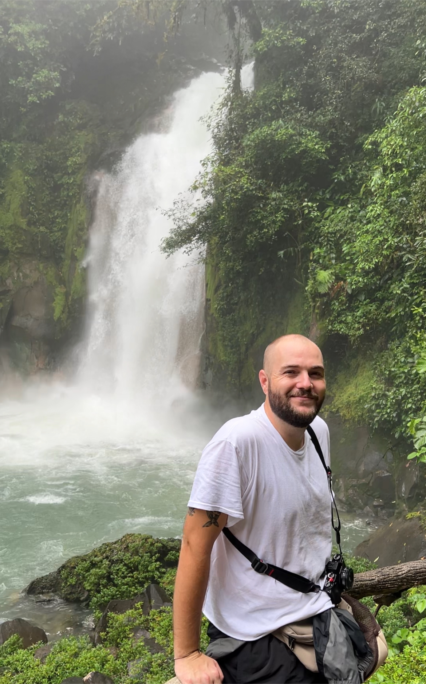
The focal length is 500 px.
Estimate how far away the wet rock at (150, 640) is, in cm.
482.8
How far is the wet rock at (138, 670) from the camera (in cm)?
437.5
